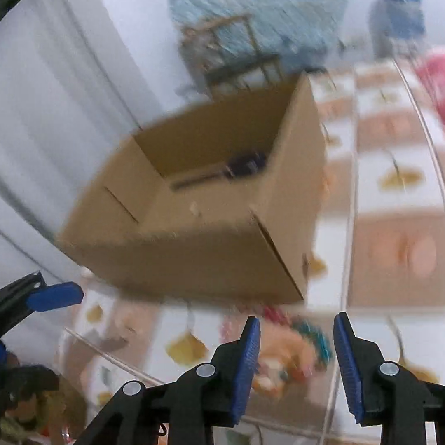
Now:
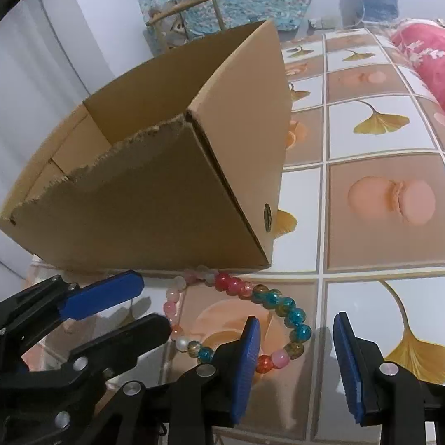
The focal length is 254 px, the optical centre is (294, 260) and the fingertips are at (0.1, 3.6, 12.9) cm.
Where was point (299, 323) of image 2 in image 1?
[324, 346]
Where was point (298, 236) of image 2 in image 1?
[327, 279]
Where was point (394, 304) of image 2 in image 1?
[395, 336]
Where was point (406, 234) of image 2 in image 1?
[411, 283]
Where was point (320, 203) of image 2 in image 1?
[346, 252]
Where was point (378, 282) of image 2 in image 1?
[385, 317]
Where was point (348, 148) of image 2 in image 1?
[371, 202]
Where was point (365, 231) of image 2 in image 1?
[379, 278]
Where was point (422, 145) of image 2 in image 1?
[433, 203]
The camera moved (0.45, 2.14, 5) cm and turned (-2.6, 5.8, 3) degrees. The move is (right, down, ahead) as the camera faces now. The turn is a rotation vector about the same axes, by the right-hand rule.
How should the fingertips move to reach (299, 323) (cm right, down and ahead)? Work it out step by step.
Same point in image 1: (324, 346)
Lens distortion: too large to triangulate
Estimated depth ≈ 13.9 cm
Right of the camera = (x - centre x) × depth / focal length = (299 - 294) × 13.9 / 254 = 0.3 cm
Down from the camera = (y - centre y) × depth / focal length = (323 - 260) × 13.9 / 254 = 3.4 cm
From the fingertips = (right, down, depth) - fingertips = (0.3, 3.4, 13.9) - (0.1, 3.6, 12.9) = (0.2, -0.2, 1.0) cm
Is that point where the fingertips would close? maybe
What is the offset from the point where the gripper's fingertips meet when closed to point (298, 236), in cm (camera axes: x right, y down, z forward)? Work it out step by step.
Same point in image 1: (327, 279)
Lens distortion: small
With the camera's turn undone = (327, 279) rotated by (2.6, -5.8, -3) degrees = (302, 266)
Shift in y = 266 - 236 = 30 px
Pixels from centre = 266 - 260 = 6 px
Depth = (focal length × move down - pixels from centre × move ahead) / shift = (254 × 2.14 - 6 × 5) / 30 = (543.56 - 30) / 30 = 513.56 / 30 = 17.1 cm
Right of the camera = (x - centre x) × depth / focal length = (298 - 294) × 17.1 / 254 = 0.3 cm
Down from the camera = (y - centre y) × depth / focal length = (236 - 260) × 17.1 / 254 = -1.6 cm
From the fingertips = (right, down, depth) - fingertips = (0.3, -1.6, 17.1) - (0.1, 3.6, 12.9) = (0.2, -5.2, 4.2) cm
Is that point where the fingertips would close? no
